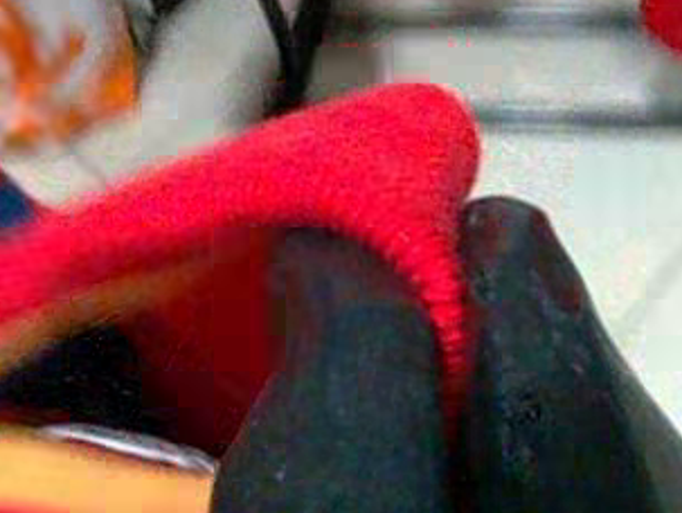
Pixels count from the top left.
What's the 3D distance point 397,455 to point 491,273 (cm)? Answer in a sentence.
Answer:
It's about 2.0 centimetres.
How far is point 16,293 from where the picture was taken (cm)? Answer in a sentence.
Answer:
The depth is 11.6 centimetres.
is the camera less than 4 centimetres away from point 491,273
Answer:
no
